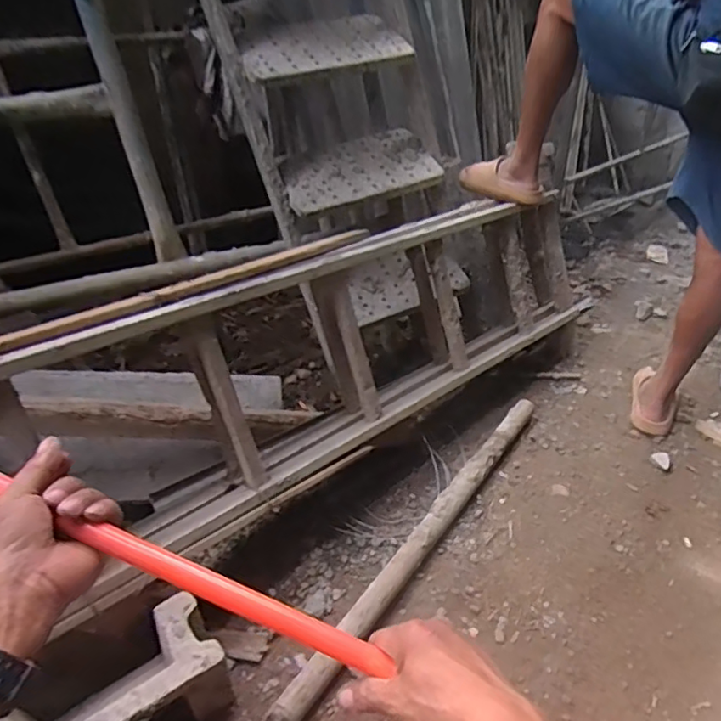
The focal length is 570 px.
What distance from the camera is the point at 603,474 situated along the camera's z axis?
4.046ft

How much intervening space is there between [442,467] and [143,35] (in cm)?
118.1

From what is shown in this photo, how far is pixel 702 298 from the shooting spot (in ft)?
3.788

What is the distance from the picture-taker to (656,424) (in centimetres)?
131.4

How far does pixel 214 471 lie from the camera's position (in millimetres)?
1111

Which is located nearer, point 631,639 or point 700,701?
point 700,701

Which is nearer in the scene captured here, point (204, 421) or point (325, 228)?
point (204, 421)

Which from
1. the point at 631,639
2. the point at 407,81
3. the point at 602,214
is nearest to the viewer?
the point at 631,639

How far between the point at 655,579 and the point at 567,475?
0.954ft

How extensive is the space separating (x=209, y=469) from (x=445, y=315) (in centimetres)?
59.9

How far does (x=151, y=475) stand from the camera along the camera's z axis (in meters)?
1.197

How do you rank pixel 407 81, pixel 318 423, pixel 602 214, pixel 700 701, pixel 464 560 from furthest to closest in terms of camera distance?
pixel 602 214, pixel 407 81, pixel 318 423, pixel 464 560, pixel 700 701

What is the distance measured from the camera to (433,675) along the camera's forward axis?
0.397 meters

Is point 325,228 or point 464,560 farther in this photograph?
point 325,228

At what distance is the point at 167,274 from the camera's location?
1397mm

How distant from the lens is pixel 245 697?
929 millimetres

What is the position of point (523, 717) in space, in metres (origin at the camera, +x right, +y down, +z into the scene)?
(0.108, 0.235, 0.359)

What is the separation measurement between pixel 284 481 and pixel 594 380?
934 mm

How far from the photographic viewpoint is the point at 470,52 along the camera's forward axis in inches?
84.13

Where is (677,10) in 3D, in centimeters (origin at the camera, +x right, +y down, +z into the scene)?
(56.6, -62.4, 95.5)

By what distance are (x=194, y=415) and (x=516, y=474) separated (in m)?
0.695

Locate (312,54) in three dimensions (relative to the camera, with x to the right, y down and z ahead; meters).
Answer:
(-0.096, -0.668, 1.285)

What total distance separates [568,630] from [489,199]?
103.9 cm
